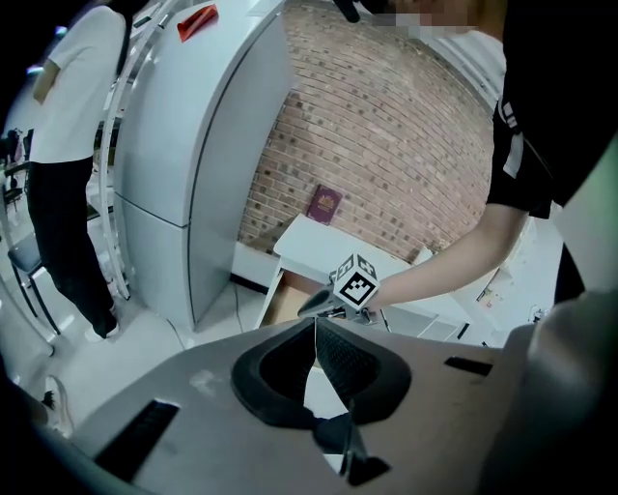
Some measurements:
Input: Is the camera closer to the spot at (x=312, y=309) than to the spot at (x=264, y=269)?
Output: yes
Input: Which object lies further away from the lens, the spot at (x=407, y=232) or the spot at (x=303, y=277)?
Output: the spot at (x=407, y=232)
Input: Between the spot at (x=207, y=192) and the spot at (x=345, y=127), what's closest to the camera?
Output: the spot at (x=207, y=192)
